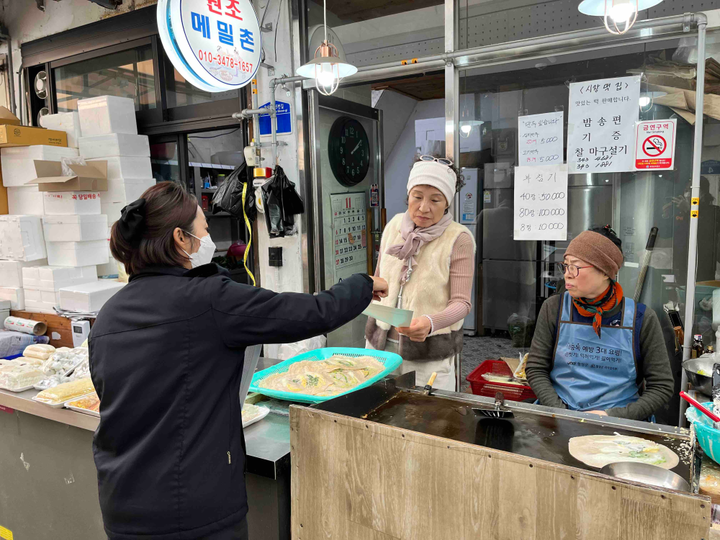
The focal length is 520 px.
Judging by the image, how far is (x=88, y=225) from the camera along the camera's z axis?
4.19 m

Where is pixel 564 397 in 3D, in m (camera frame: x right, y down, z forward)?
(0.86, 0.54, 2.21)

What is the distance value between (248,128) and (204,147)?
1.24m

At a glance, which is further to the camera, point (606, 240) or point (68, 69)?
point (68, 69)

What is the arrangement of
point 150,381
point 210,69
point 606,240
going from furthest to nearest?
1. point 210,69
2. point 606,240
3. point 150,381

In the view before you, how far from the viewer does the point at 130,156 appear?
4.51 meters

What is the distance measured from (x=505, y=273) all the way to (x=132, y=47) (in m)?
3.86

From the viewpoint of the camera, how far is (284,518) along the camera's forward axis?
5.25 feet

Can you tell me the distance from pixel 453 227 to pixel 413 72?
1.46 metres

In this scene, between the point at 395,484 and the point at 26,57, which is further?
the point at 26,57

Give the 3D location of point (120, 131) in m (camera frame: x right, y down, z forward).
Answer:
(-2.07, -1.20, 4.52)

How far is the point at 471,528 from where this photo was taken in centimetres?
124

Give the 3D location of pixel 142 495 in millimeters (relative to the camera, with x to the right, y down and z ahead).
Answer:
(-544, 562, 1308)

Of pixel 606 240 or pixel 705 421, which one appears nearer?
pixel 705 421

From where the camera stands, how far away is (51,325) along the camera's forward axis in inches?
158

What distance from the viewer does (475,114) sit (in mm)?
3350

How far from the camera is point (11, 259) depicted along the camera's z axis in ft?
14.1

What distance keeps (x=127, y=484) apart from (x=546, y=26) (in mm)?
3097

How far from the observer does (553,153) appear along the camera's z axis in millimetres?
3107

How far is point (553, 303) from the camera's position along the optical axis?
2.28 meters

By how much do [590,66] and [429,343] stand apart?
187 centimetres

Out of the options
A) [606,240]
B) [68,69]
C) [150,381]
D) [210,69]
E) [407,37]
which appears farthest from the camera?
[68,69]

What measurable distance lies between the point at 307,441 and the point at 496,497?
0.55 metres
